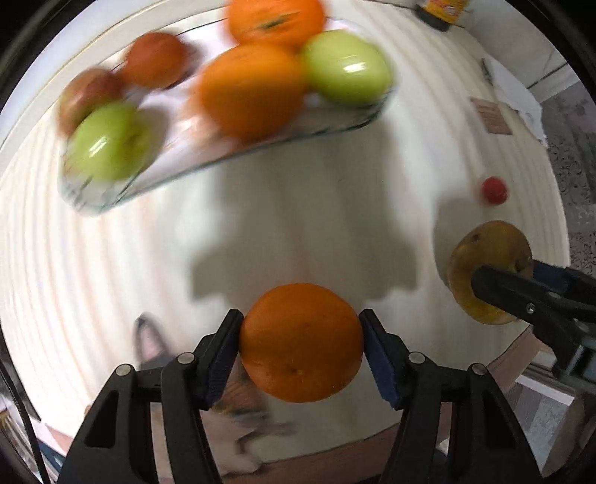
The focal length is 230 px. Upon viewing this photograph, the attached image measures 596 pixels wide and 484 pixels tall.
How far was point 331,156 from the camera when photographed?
14.1 cm

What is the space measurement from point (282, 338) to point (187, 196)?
0.352 ft

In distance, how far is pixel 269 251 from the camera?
0.448ft

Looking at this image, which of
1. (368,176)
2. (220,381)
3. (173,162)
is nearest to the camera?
(220,381)

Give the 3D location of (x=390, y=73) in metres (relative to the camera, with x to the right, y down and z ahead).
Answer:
(0.053, -0.105, 0.095)

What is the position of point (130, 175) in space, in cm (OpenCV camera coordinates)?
(-10.6, -4.9, 10.8)

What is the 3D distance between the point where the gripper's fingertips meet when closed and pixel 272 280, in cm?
2.5

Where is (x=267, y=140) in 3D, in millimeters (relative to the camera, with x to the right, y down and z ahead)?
(-19, -67, 123)

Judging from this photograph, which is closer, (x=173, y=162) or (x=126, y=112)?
(x=126, y=112)

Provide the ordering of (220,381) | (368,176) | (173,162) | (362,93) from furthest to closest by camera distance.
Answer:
(368,176) > (173,162) > (362,93) > (220,381)

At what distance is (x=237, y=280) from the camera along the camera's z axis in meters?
0.135

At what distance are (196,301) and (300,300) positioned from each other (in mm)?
73

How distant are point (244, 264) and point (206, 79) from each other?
107mm

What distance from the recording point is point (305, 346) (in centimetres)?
9.2

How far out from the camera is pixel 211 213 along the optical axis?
134 millimetres

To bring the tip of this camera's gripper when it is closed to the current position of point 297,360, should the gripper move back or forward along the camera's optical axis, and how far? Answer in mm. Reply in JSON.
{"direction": "back", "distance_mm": 40}

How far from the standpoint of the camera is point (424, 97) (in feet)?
0.490

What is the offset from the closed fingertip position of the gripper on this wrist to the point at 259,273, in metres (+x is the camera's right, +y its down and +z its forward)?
(-0.024, -0.023, 0.005)

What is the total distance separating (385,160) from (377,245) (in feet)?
0.202

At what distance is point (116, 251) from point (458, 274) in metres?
0.230

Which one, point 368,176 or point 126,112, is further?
point 368,176

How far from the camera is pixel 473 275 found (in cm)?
9.9

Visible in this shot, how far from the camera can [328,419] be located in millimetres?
136

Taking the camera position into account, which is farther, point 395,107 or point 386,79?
point 395,107

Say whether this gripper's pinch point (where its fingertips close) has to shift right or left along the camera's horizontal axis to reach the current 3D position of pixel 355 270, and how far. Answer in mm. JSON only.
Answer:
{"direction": "right", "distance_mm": 36}

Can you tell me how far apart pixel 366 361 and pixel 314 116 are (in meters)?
0.165

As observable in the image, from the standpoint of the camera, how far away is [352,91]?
98 mm
